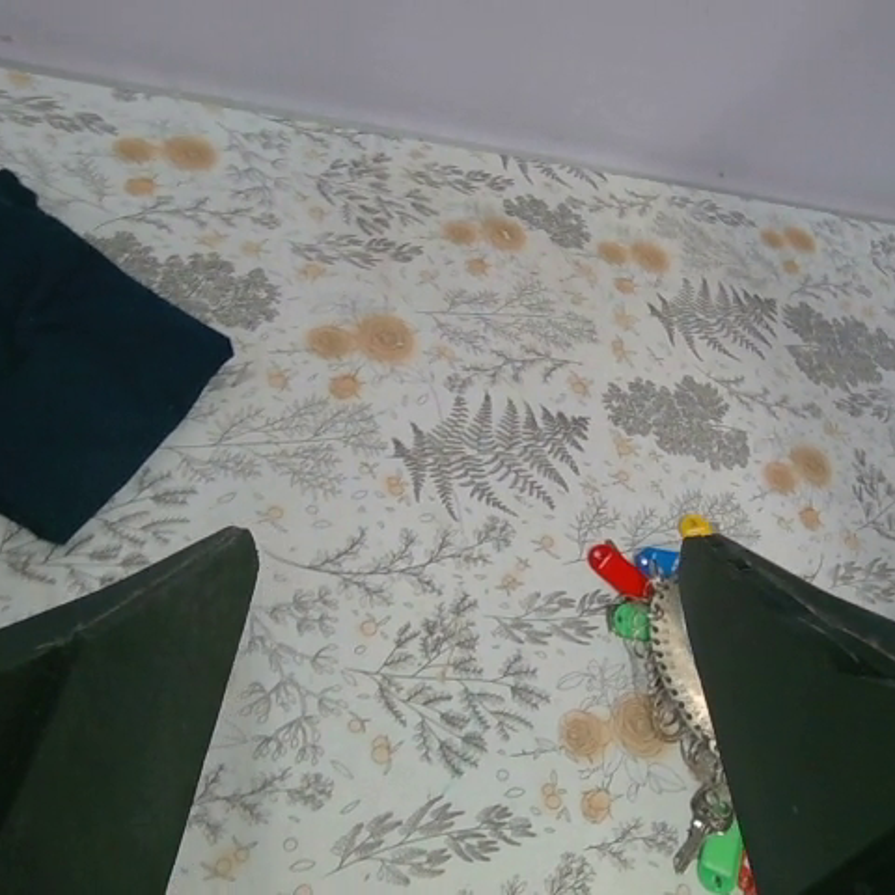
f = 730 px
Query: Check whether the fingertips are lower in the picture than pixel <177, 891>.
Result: No.
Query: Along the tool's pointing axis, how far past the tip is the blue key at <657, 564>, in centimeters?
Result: The blue key at <657, 564>: 18.0 cm.
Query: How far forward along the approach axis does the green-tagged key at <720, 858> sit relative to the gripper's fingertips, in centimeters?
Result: 0.5 cm ahead.
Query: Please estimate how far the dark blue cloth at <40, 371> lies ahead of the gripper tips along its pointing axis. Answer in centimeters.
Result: Roughly 20.9 cm.
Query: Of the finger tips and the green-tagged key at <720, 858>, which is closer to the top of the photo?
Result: The finger tips are closer to the top edge than the green-tagged key at <720, 858>.
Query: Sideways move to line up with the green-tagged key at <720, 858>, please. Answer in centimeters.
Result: I'd say 14.1 cm right.
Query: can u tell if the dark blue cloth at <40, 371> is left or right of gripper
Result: For the dark blue cloth at <40, 371>, it's left.
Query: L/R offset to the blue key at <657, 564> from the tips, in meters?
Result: Around 0.124 m right.
